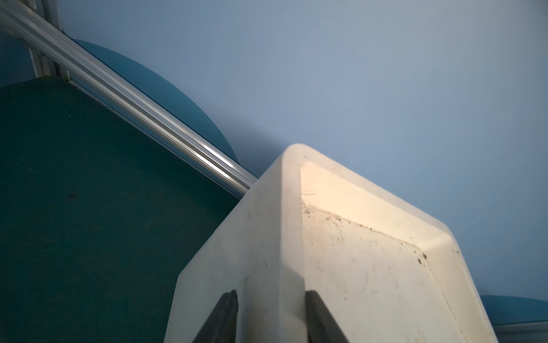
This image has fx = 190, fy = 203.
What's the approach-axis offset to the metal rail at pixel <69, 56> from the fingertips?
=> 270 millimetres
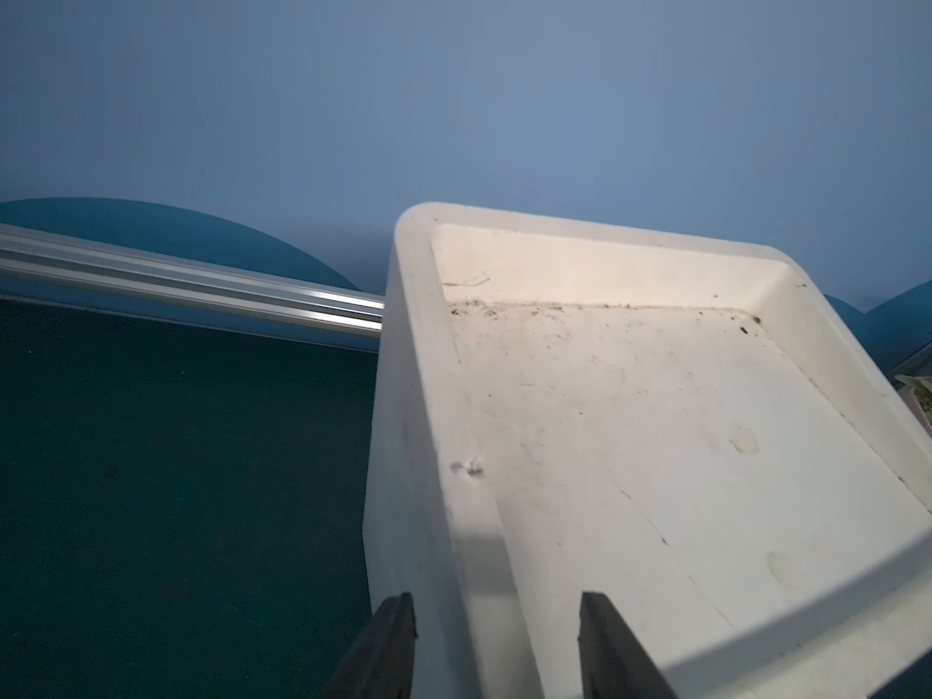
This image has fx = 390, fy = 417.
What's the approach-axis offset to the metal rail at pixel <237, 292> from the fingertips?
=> 286 millimetres
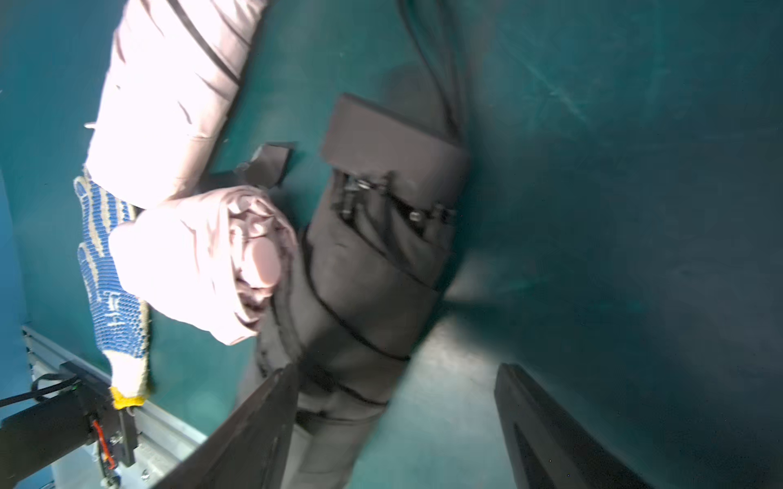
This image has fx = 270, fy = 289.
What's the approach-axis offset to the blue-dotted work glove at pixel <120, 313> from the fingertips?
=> 146 millimetres
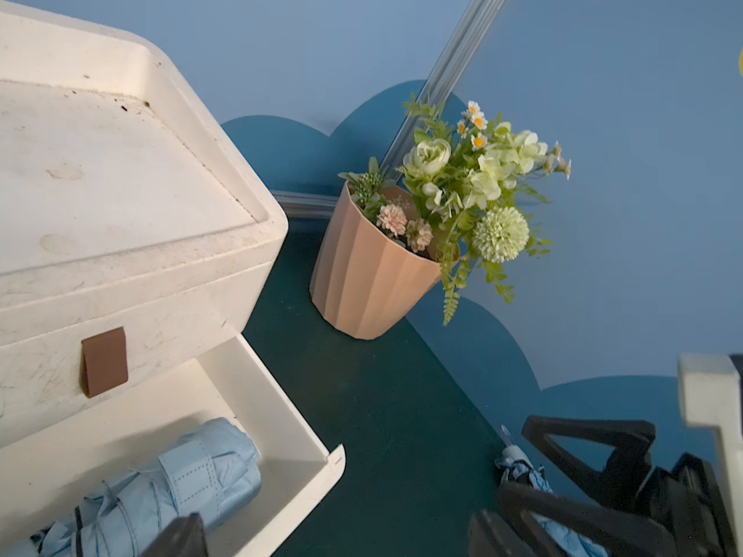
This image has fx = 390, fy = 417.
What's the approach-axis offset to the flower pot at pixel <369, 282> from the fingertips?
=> 413 millimetres
